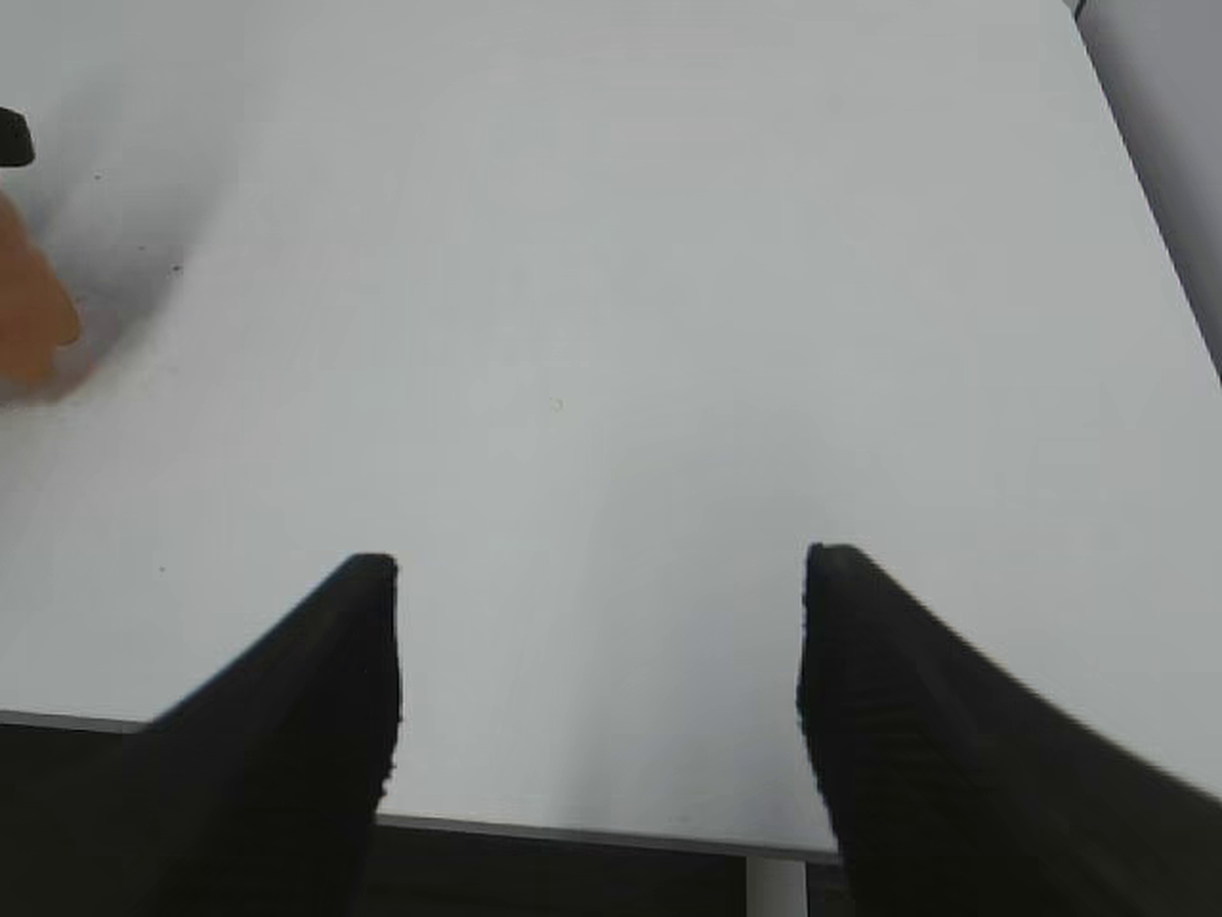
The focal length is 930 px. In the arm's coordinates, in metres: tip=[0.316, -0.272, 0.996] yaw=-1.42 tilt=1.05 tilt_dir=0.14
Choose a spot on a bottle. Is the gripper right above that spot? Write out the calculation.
Bottle: pixel (31, 308)
Where the gripper would land: (583, 913)
Error right in the image ≈ -0.229 m
Error up in the image ≈ 0.220 m
Image right, in the arm's axes = (cos(yaw), sin(yaw)) = (cos(-1.42), sin(-1.42)) = (0.150, -0.989)
Image up, in the arm's axes = (-sin(yaw), cos(yaw)) = (0.989, 0.150)
Move = error right × image right + error up × image up = -0.229 × (0.150, -0.989) + 0.220 × (0.989, 0.150) = (0.183, 0.259) m
Goal = tip + move = (0.316, -0.272) + (0.183, 0.259) = (0.499, -0.013) m
Distance to move = √(0.183² + 0.259²) = 0.317 m
Lined up (within 0.02 m)? 0.317 ≥ 0.02, so no
